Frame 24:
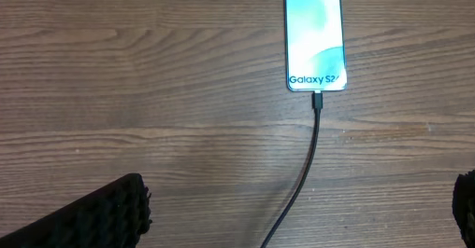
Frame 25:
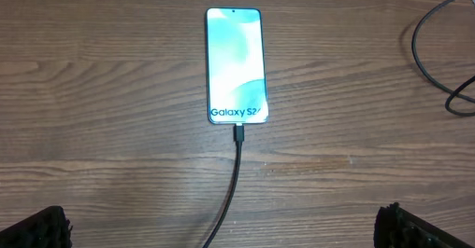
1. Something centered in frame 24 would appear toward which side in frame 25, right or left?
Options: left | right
left
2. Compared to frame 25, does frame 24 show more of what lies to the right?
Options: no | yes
no
